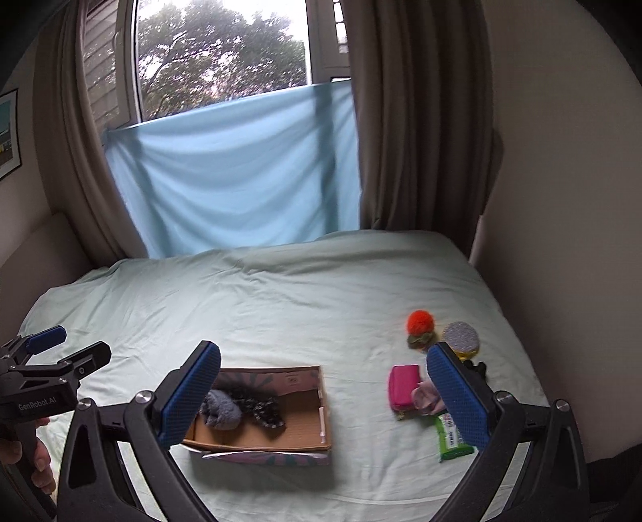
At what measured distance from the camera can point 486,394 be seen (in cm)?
6.5

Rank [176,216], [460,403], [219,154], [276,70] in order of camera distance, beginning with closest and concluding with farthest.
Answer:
[460,403], [276,70], [219,154], [176,216]

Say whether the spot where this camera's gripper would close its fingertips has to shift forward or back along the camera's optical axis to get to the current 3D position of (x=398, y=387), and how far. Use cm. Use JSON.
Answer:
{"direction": "forward", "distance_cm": 31.6}

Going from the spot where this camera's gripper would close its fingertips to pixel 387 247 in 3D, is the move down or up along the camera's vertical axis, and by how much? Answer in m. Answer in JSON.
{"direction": "up", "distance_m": 0.125}

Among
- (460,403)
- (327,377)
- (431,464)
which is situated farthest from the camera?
(327,377)

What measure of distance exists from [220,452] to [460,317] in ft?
2.181

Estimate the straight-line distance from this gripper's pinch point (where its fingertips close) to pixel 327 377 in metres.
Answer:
0.444

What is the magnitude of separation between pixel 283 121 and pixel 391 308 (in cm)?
81.5

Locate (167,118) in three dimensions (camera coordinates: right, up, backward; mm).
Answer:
(-679, 676, -757)

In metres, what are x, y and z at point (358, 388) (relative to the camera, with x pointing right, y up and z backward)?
(0.079, -0.253, -0.495)

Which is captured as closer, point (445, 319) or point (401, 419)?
point (401, 419)

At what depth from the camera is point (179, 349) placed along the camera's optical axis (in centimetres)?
58.9

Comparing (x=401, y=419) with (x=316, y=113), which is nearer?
(x=401, y=419)

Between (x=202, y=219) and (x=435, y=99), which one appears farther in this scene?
(x=202, y=219)

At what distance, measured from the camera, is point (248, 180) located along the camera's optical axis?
3.266ft

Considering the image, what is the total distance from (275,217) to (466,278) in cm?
85.2

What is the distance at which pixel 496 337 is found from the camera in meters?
0.529

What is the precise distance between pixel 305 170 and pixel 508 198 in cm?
83.8

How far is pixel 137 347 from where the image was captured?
0.587 meters

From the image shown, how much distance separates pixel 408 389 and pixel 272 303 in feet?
1.486

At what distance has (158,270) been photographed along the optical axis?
887 millimetres

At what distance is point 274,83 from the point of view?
775mm

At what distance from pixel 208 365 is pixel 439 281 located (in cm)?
75.5

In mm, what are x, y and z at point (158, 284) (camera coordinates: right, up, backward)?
(-658, -45, -828)

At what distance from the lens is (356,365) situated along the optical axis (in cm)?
54.3

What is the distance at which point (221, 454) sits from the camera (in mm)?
308

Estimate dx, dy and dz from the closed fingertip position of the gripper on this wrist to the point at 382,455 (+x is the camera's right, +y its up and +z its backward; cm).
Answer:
(11.4, -31.5, -23.7)
